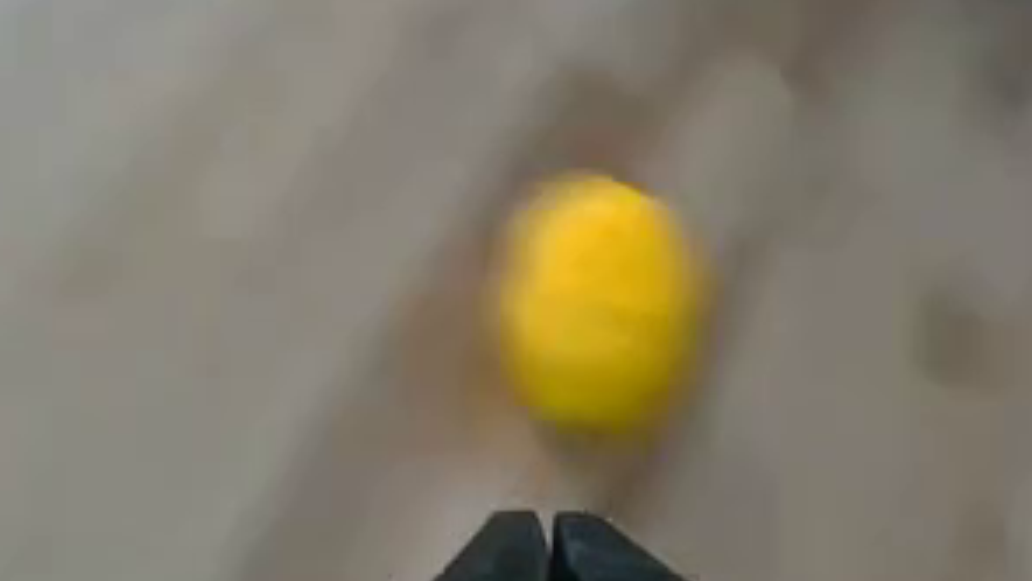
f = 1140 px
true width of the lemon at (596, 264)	5 cm
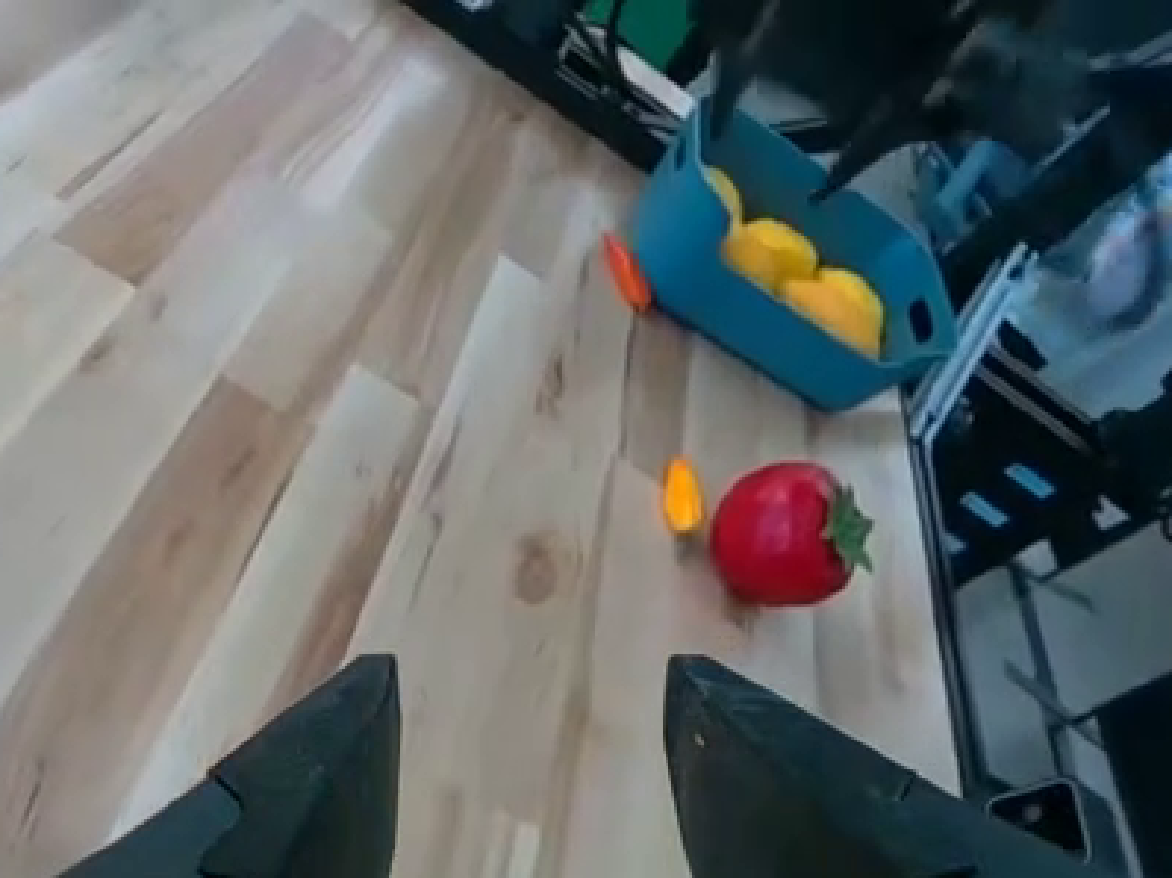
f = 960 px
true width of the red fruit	7 cm
